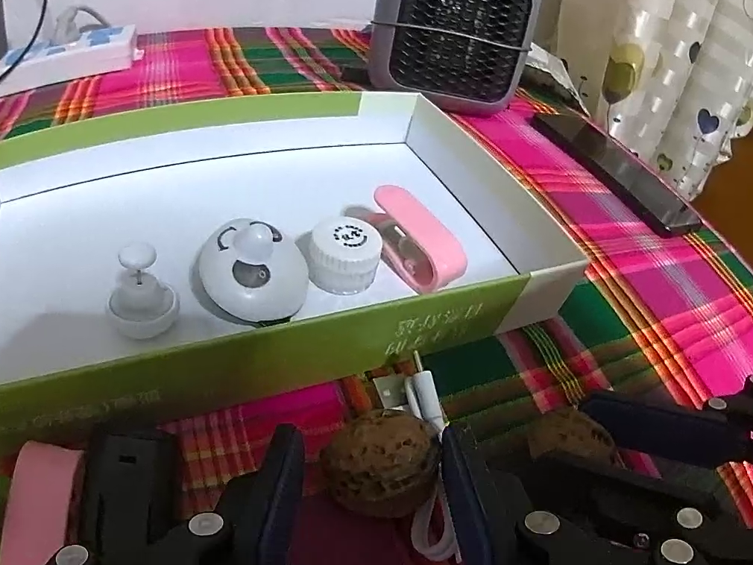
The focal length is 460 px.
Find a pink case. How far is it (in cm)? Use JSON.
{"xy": [422, 251], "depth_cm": 17.3}
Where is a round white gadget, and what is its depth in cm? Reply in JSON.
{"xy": [343, 247], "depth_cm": 16.7}
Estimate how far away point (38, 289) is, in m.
0.15
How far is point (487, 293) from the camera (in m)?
0.15
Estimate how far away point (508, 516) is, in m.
0.08
